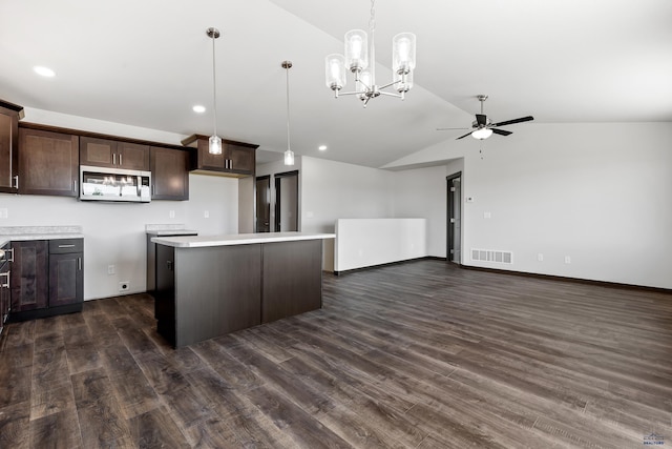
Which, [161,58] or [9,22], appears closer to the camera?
[9,22]

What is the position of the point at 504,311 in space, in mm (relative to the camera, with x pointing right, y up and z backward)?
(2005, -1037, -3697)

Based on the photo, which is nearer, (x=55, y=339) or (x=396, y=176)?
(x=55, y=339)

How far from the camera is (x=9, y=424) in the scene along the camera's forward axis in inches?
66.1

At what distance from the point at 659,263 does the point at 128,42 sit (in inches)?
286

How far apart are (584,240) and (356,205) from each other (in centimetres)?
447

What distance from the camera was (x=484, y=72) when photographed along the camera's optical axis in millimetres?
3398

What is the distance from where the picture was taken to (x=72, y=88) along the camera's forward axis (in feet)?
10.9

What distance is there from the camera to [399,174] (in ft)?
28.6

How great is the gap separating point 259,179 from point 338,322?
5241 millimetres

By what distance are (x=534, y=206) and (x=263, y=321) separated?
17.0 feet

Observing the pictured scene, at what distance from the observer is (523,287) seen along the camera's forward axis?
16.2 ft

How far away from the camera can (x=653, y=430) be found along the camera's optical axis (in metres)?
1.65

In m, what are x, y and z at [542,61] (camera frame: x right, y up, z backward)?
(1.99, 1.57, -2.99)

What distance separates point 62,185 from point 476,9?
4.72 metres

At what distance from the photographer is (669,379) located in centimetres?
218

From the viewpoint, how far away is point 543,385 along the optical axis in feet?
6.89

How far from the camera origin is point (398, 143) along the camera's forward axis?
653 cm

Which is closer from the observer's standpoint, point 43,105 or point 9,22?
point 9,22

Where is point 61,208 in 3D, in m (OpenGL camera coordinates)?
(-3.53, 0.20, -3.99)

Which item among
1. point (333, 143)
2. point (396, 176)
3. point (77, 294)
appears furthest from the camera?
point (396, 176)

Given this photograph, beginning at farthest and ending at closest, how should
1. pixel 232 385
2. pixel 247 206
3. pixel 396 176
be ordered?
1. pixel 396 176
2. pixel 247 206
3. pixel 232 385

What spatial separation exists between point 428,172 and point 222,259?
642cm
